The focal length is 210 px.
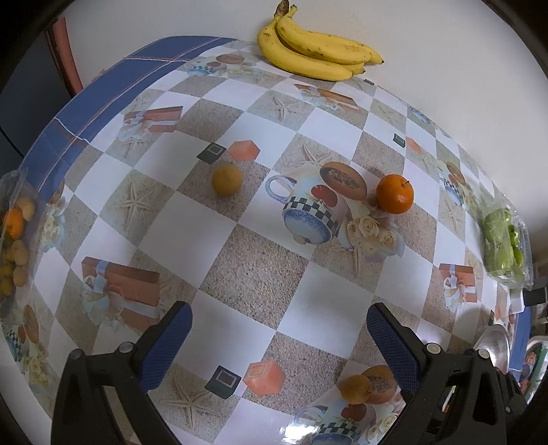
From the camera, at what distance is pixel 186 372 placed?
12.8 centimetres

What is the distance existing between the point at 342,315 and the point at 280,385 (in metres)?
0.075

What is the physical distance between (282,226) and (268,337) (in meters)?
0.090

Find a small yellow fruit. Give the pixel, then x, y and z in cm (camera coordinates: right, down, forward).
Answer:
(227, 179), at (-4.0, -4.9, 15.9)

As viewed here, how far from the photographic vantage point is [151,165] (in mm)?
176

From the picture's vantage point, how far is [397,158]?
8.78 inches

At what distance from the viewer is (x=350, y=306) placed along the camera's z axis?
0.533ft

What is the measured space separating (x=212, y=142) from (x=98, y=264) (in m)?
0.165

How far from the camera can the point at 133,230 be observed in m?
0.155

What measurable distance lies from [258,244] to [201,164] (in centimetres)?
9.7

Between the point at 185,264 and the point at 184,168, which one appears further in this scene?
the point at 184,168

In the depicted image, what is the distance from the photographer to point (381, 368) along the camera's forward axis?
0.148m

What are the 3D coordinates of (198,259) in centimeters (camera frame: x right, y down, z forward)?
(-6.3, 1.5, 15.7)

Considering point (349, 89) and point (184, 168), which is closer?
point (184, 168)

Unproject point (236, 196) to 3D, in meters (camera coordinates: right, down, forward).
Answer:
(-0.035, -0.039, 0.178)

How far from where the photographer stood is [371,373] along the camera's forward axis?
146mm

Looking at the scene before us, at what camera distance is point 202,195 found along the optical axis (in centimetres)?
17.4

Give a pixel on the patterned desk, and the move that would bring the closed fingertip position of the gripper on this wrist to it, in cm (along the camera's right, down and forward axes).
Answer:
(219, 223), offset (-4.7, -4.9, 3.8)

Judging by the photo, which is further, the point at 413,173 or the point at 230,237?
the point at 413,173

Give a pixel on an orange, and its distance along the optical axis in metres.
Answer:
(395, 193), 0.170 metres
